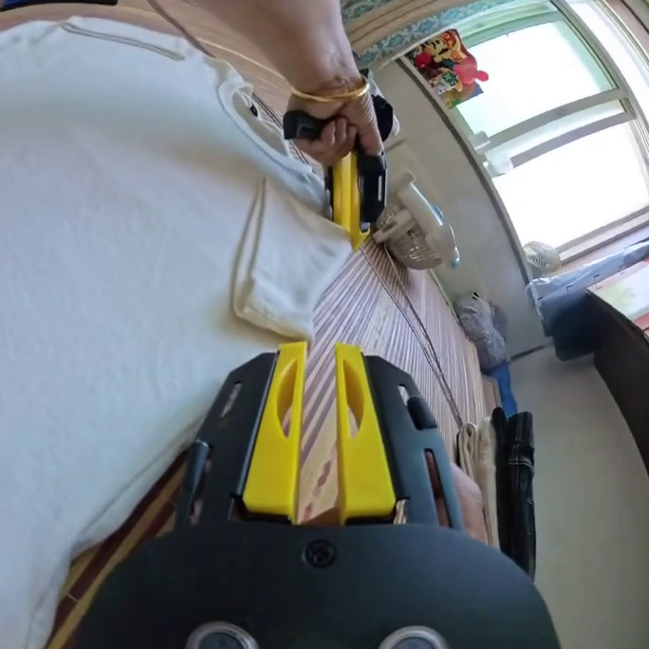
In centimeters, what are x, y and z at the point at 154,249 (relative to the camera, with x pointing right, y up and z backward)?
(-11.6, 5.4, -15.7)

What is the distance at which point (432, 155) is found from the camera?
1246mm

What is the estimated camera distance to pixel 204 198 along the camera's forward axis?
8.26 inches

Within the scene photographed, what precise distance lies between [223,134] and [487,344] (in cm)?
147.4

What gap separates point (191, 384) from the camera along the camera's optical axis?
143mm

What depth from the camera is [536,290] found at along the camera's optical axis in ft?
3.816

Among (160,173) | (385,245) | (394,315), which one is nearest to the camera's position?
(160,173)

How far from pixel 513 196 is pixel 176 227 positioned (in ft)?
6.450

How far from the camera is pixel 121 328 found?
0.406 feet

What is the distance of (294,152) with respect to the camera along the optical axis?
432mm

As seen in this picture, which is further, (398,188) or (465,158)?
(465,158)

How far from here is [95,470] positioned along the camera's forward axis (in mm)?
83

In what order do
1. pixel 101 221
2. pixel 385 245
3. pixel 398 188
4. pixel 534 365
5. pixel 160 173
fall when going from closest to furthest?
pixel 101 221
pixel 160 173
pixel 398 188
pixel 385 245
pixel 534 365

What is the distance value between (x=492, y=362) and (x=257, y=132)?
59.70 inches

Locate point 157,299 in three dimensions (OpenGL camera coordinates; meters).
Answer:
(-0.104, 0.017, -0.147)

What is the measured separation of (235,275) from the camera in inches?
8.14

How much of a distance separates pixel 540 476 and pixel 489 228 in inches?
53.76

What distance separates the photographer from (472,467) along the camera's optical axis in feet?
1.427

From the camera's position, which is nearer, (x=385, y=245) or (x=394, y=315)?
(x=394, y=315)

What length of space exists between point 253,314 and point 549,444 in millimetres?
1598

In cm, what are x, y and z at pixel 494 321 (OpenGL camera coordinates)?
(102.0, 3.7, -141.0)

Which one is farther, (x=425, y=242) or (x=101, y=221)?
(x=425, y=242)

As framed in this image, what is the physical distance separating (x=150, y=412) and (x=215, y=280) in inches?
4.21
